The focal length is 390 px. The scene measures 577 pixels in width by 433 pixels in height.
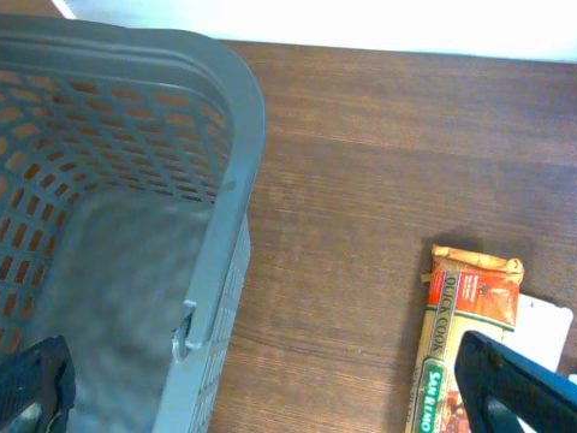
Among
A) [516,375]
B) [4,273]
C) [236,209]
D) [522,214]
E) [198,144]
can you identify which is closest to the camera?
[516,375]

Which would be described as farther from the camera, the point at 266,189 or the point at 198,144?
the point at 266,189

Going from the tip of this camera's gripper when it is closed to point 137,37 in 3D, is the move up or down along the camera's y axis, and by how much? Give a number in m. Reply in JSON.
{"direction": "up", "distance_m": 0.144}

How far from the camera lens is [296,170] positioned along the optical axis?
1.678 ft

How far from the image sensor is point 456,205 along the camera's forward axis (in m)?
0.48

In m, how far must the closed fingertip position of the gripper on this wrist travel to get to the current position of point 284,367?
0.37

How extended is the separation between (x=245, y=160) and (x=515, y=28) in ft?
1.53

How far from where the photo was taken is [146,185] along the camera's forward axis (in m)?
0.46

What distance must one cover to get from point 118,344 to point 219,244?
1.020 ft

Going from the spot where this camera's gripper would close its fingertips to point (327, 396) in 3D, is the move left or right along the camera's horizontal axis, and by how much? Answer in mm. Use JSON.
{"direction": "right", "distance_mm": 49}

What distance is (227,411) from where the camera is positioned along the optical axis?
16.84 inches

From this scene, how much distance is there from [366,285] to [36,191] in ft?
1.26

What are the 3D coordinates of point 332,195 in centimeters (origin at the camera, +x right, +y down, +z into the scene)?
(5.5, -2.6, 49.8)

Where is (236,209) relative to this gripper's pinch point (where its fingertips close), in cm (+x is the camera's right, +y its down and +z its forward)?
(-2.0, -3.7, 10.1)

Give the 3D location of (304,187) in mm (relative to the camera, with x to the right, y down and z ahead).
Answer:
(20, -38, 503)

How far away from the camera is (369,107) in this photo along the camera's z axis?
532mm

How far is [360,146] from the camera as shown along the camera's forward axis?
51.6cm

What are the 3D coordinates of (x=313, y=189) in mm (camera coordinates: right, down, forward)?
(31, -34, 501)

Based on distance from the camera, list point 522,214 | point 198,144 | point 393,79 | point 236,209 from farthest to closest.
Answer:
point 393,79, point 522,214, point 198,144, point 236,209

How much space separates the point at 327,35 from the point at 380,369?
17.40 inches

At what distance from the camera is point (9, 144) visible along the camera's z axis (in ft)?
1.17

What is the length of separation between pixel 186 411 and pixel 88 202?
38.2 centimetres

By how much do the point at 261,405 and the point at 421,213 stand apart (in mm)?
291

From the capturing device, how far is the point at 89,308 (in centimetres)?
44.1

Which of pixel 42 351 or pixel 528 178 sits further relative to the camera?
pixel 528 178

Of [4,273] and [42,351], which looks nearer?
[42,351]

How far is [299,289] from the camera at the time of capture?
46.4cm
